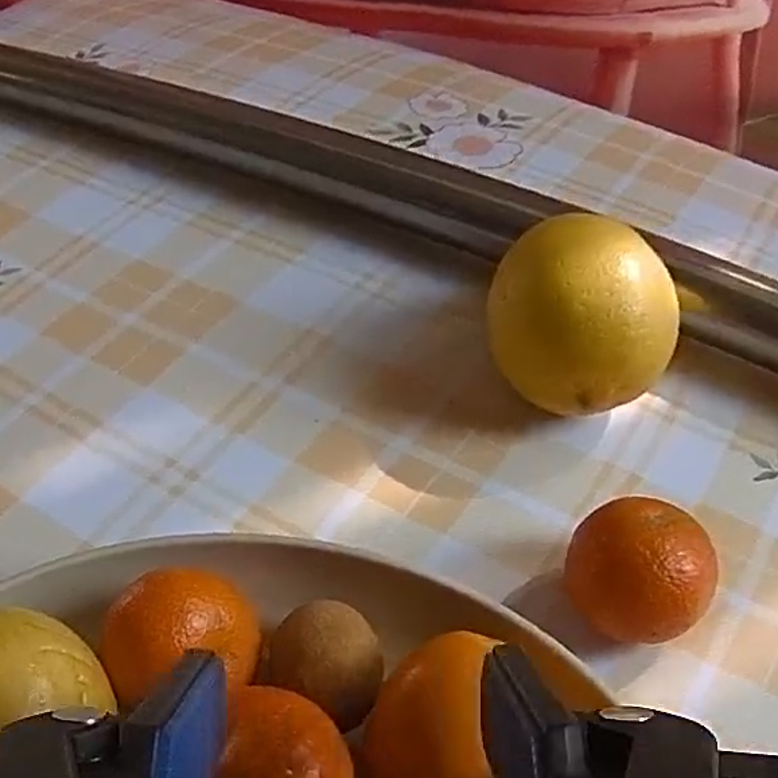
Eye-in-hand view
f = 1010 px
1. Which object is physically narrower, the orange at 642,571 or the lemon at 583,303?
the orange
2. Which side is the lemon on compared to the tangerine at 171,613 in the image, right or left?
right
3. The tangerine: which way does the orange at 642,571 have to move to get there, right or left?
left
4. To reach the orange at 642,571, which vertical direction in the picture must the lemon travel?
down
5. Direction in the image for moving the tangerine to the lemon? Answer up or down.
up
